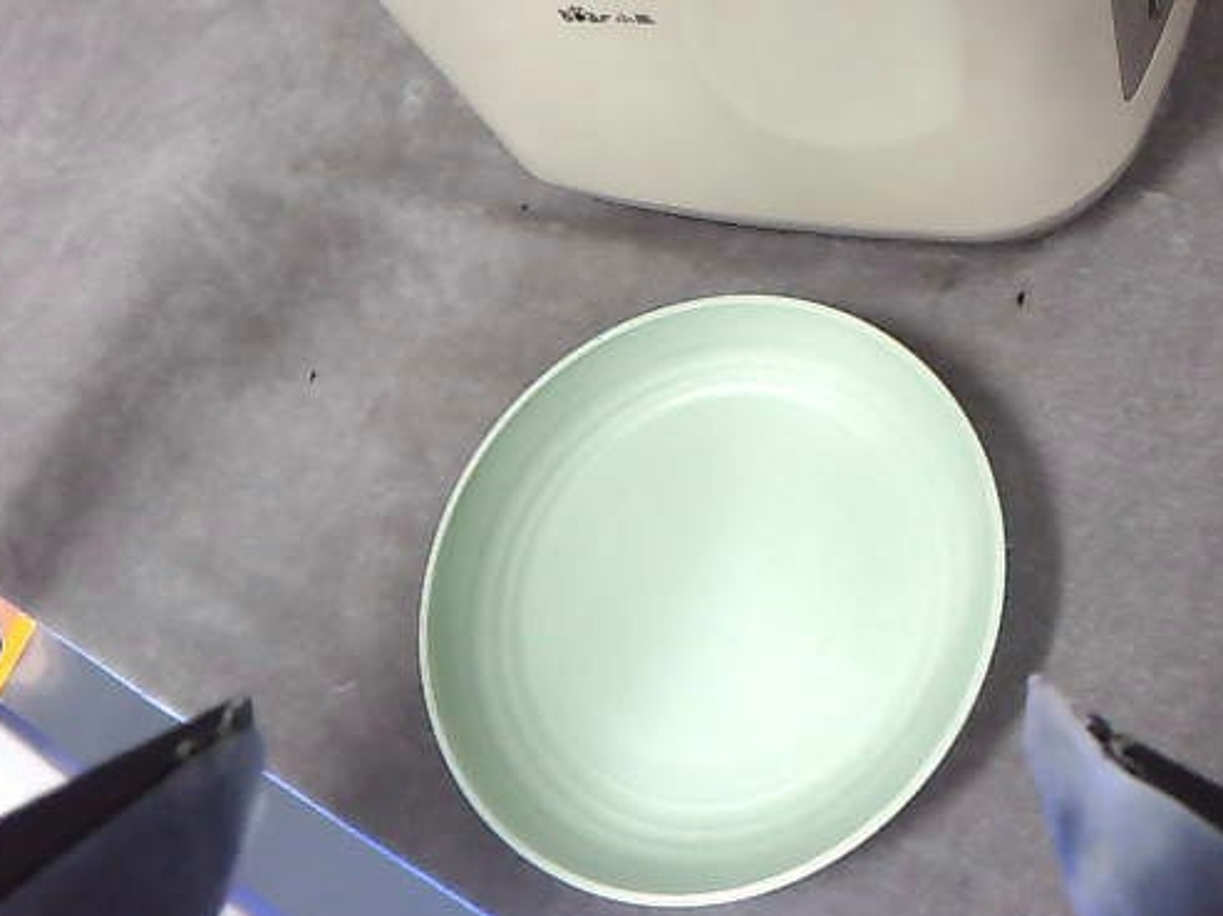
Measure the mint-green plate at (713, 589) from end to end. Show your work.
Physical span ≈ 20.0 cm
Endpoints: (571, 883), (853, 319)
Apparent span = √((853 − 571)² + (883 − 319)²) = 631 px
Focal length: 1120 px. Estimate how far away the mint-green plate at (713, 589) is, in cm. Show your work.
Depth = focal length × physical span ÷ apparent span = 1120 × 20.0 ÷ 631 = 35.5 cm
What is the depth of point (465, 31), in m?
0.36
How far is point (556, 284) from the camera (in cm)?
45.7
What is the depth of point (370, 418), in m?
0.48
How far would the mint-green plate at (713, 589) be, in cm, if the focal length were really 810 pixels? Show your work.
Depth = focal length × physical span ÷ apparent span = 810 × 20.0 ÷ 631 = 25.7 cm
